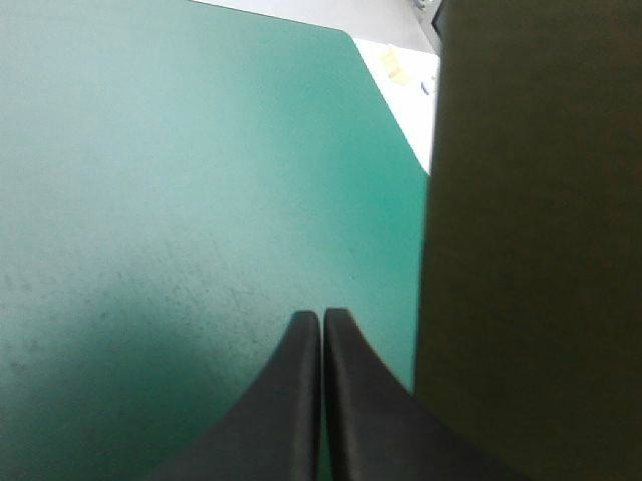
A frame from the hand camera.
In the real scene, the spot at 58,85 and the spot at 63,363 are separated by 0.239 meters, point to point.
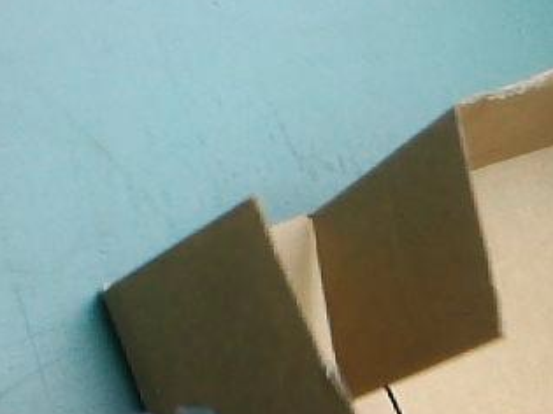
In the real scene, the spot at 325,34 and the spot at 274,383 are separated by 0.254 meters, point to point.
